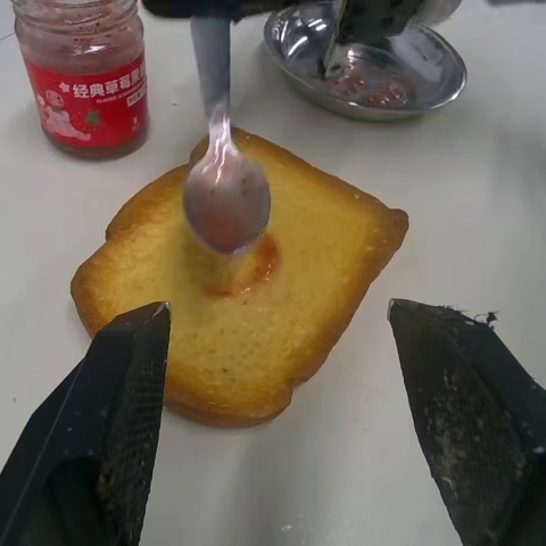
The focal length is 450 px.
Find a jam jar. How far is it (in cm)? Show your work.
Location: (83, 77)
Opposite edges: (30, 80), (146, 74)
Span in pixels = √((146 − 30)² + (80 − 74)²) = 116 px
Real span ≈ 5.3 cm
Distance from the camera = focal length × real span / span in pixels = 450 × 5.3 / 116 = 20.6 cm
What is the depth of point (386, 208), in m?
0.22
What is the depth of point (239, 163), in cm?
15.3
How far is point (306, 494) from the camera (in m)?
0.15
